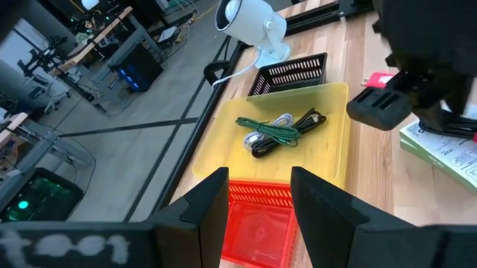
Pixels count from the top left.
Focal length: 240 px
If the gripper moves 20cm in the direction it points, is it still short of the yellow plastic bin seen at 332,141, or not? yes
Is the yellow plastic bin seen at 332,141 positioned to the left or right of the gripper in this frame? right
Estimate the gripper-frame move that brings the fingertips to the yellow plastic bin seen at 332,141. 14.3cm to the right, 9.2cm down and 28.2cm forward
